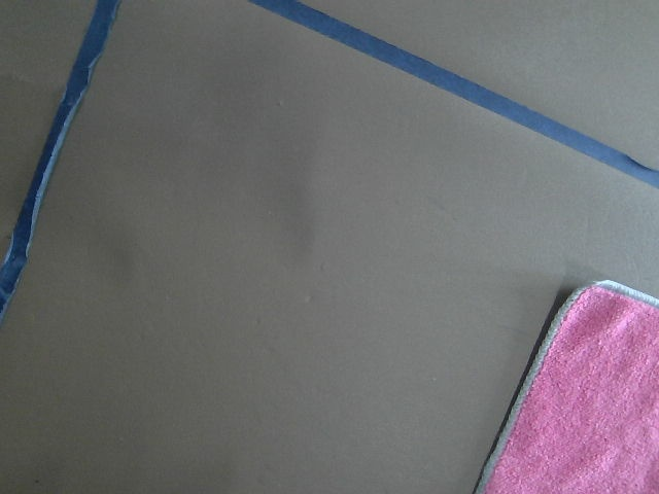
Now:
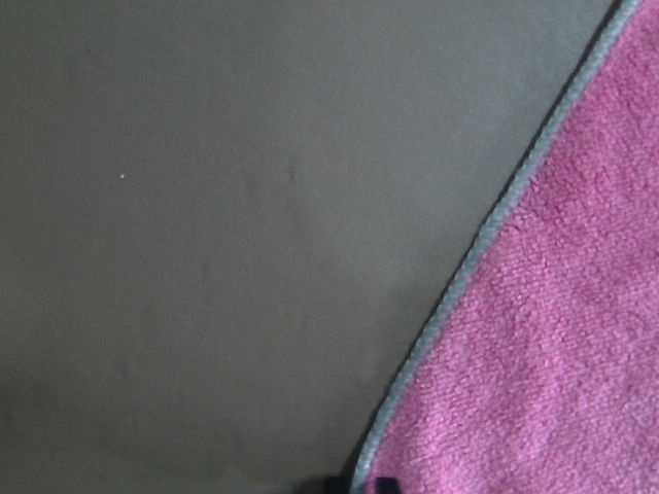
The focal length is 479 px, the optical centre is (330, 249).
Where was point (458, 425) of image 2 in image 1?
out of view
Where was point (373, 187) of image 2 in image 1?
[429, 480]
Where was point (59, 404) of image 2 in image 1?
out of view
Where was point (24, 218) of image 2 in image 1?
out of view
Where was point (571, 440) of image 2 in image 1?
out of view
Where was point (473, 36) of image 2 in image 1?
[467, 383]
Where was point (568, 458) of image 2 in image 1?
out of view
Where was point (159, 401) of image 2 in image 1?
out of view
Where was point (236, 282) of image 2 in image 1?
out of view
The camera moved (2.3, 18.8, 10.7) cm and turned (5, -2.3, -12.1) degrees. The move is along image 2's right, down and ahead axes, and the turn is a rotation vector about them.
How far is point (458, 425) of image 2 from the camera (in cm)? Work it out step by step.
In image 1: out of view, so can't triangulate
Depth by eye ≈ 15.8 cm
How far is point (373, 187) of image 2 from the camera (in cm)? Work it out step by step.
In image 1: (429, 480)
Lens distortion: small
Without the rotation = (429, 480) rotated by (-5, 2.3, 12.1) degrees = (396, 555)
Disparity in y = 555 − 187 = 368 px
Pixels from centre = 555 − 249 = 306 px
Depth = (focal length × move down − pixels from centre × move ahead) ÷ disparity = (479 × 18.8 − 306 × 10.7) ÷ 368 = (9005.2 − 3274.2) ÷ 368 = 5731 ÷ 368 = 15.6 cm
